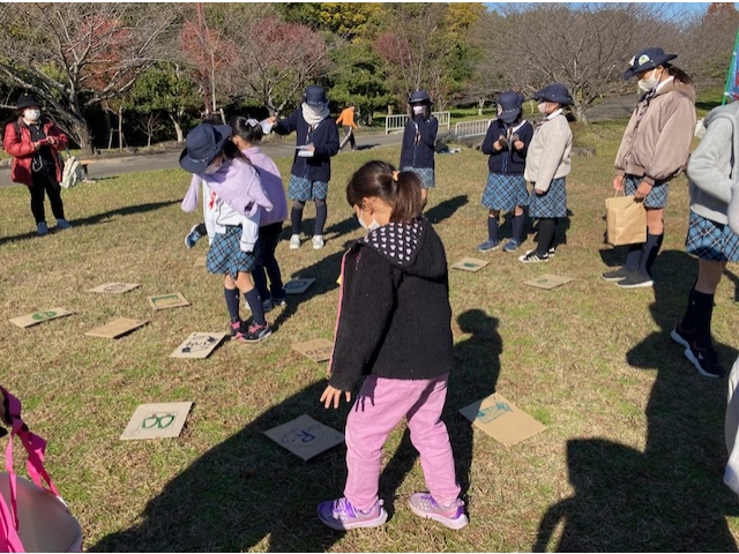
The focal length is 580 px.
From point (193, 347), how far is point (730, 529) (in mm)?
3335

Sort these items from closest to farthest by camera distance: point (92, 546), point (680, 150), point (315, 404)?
point (92, 546) → point (315, 404) → point (680, 150)

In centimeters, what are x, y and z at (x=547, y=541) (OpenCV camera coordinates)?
(75, 111, 242)

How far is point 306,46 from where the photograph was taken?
2336 centimetres

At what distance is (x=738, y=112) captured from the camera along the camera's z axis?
2.78 m

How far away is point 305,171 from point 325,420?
3.89 m

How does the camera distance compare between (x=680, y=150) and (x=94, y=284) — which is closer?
(x=680, y=150)

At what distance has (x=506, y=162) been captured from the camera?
21.2 ft

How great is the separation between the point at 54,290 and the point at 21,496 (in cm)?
453

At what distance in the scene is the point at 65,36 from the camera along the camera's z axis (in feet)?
49.0

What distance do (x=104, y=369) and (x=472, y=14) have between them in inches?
1443

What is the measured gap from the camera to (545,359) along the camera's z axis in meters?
3.99

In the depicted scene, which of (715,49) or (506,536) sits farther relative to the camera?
(715,49)

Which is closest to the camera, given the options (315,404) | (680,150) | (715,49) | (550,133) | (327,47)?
(315,404)

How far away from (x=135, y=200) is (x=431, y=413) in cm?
906

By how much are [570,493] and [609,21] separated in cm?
1773

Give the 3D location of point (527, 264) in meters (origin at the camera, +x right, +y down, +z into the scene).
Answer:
(1.68, -0.13, 6.18)

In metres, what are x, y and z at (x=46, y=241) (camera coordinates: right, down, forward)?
(-4.03, -0.44, 7.23)

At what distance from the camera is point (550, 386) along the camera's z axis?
3.65m

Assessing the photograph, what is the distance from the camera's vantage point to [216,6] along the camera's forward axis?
78.8 ft

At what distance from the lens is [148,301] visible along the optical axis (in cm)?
519

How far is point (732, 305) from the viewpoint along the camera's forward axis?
491 centimetres

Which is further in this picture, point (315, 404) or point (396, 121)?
point (396, 121)
